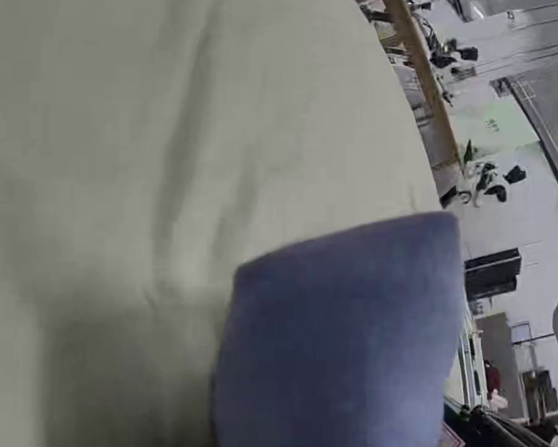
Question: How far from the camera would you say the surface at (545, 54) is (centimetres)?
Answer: About 520.5 centimetres

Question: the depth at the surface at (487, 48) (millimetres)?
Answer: About 5482 millimetres

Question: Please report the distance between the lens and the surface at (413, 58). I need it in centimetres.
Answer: About 163.2 centimetres

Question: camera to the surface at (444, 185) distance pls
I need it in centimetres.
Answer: About 414.5 centimetres

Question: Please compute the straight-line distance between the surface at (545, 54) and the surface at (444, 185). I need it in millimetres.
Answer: About 4378 millimetres

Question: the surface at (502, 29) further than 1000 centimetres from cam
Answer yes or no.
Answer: No

